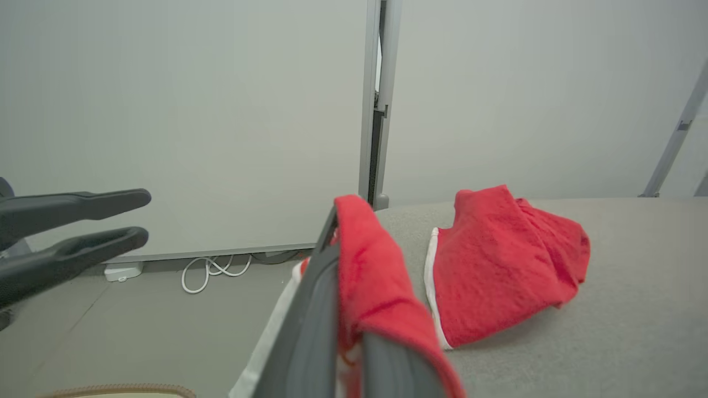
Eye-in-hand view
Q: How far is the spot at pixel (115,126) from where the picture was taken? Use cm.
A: About 62.0 centimeters.
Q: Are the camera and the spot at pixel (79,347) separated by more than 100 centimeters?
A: No.
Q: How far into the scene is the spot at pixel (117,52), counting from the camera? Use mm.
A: About 557 millimeters.
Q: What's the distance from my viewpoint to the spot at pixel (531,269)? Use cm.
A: About 23.4 centimeters.
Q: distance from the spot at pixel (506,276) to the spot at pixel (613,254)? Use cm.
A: About 25.9 centimeters.
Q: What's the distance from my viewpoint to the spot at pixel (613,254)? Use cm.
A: About 36.4 centimeters.
